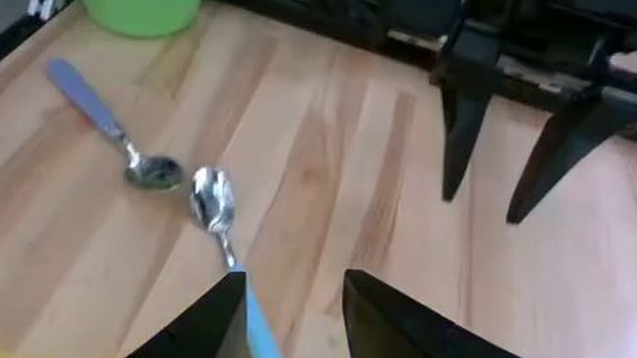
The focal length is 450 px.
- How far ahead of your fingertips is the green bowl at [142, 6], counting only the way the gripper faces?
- approx. 29.4 cm
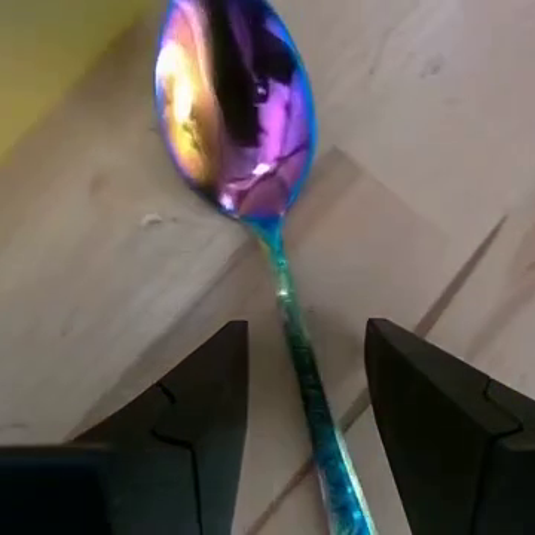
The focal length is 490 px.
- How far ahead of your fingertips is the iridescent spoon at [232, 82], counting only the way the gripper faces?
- approx. 1.3 cm
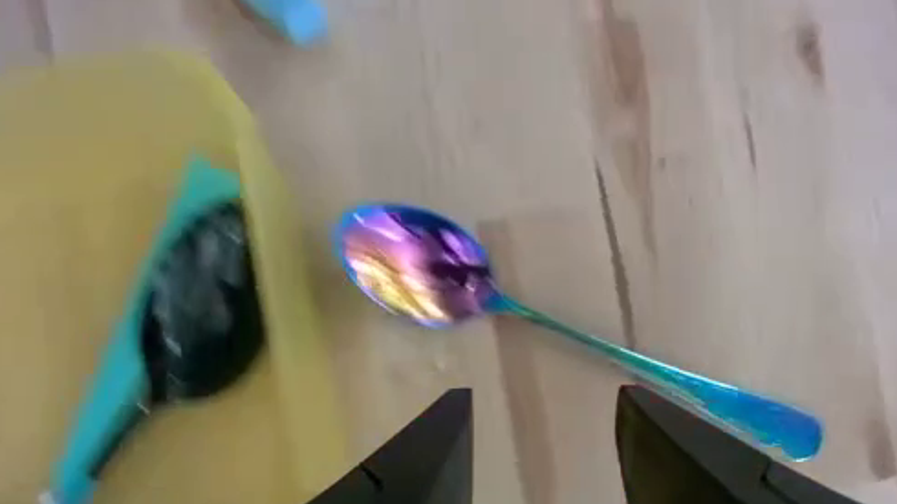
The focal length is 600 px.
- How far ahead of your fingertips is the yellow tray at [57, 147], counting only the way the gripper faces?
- approx. 11.0 cm
